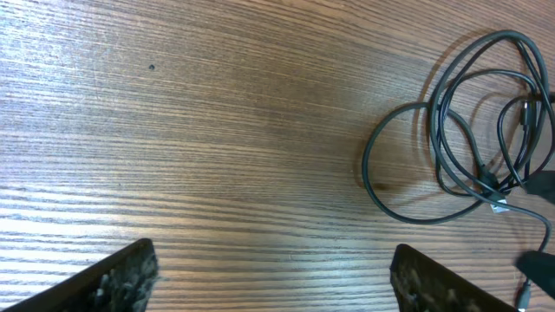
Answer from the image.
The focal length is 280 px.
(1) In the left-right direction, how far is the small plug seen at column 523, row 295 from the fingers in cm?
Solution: right: 28.6 cm
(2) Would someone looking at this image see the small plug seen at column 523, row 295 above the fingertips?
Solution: no
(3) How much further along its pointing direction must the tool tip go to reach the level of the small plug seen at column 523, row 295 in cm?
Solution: 15.0 cm
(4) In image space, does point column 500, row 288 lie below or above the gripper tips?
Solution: below
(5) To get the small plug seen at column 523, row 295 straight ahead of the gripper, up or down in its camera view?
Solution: down
